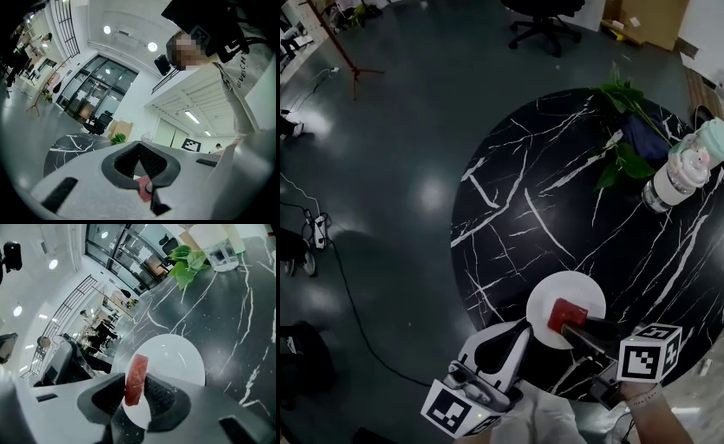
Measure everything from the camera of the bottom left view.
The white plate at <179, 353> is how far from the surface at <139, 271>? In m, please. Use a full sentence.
Going straight from the surface at <139, 271> to the white plate at <179, 353> covers 4.22 m.
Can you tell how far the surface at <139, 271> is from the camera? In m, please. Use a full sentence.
The z-distance from the camera to the surface at <139, 271> is 3.10 m.
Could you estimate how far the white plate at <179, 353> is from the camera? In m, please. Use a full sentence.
The z-distance from the camera to the white plate at <179, 353> is 0.11 m.
